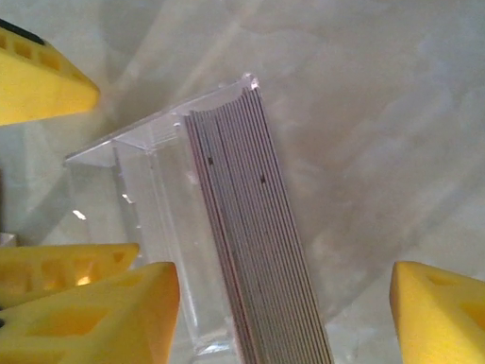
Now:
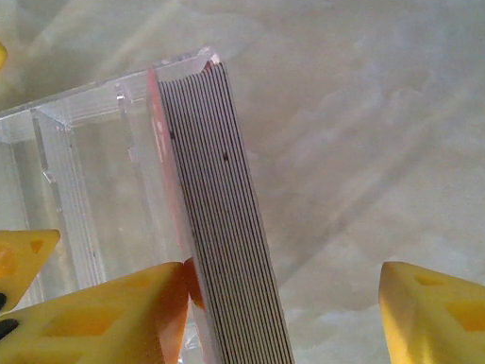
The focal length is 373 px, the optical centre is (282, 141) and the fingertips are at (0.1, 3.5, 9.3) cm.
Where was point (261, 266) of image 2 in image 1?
[300, 280]
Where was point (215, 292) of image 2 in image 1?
[251, 306]
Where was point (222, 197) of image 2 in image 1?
[259, 217]
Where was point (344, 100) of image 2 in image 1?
[410, 106]
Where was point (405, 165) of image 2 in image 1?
out of view
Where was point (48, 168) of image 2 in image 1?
[127, 191]
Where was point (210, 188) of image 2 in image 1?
[248, 209]
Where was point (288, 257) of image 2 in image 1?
[357, 273]
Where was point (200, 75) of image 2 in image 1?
[236, 102]
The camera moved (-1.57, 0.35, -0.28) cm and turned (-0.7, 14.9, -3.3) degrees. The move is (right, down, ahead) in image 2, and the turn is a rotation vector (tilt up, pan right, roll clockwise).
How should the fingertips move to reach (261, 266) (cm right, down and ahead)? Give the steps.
Same point in image 1: (300, 280)
Lens distortion: small
Corrected for the turn = (300, 280) rotated by (0.7, -14.9, 3.3) degrees = (194, 276)
Disparity in x = 194 - 261 = -67 px
Pixels from centre = 194 - 282 = -88 px
Depth = (focal length * move right - pixels from centre * move ahead) / disparity = (373 * (-1.57) - (-88) * (-0.28)) / (-67) = (-585.61 - 24.64) / (-67) = -610.25 / (-67) = 9.1 cm
Right of the camera = (x - centre x) * depth / focal length = (261 - 282) * 9.1 / 373 = -0.5 cm
Down from the camera = (y - centre y) * depth / focal length = (266 - 141) * 9.1 / 373 = 3.0 cm
From the fingertips = (right, down, depth) - fingertips = (-0.5, 3.0, 9.1) - (0.1, 3.5, 9.3) = (-0.6, -0.5, -0.2) cm
Between the fingers? yes
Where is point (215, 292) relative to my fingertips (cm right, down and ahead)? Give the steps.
Same point in image 1: (251, 306)
Lens distortion: small
Corrected for the turn = (251, 306) rotated by (0.7, -14.9, 3.3) degrees = (139, 305)
Disparity in x = 139 - 215 = -76 px
Pixels from centre = 139 - 282 = -143 px
Depth = (focal length * move right - pixels from centre * move ahead) / disparity = (373 * (-1.57) - (-143) * (-0.28)) / (-76) = (-585.61 - 40.04) / (-76) = -625.65 / (-76) = 8.2 cm
Right of the camera = (x - centre x) * depth / focal length = (215 - 282) * 8.2 / 373 = -1.5 cm
Down from the camera = (y - centre y) * depth / focal length = (292 - 141) * 8.2 / 373 = 3.3 cm
From the fingertips = (right, down, depth) - fingertips = (-1.5, 3.3, 8.2) - (0.1, 3.5, 9.3) = (-1.6, -0.2, -1.1) cm
Between the fingers? yes
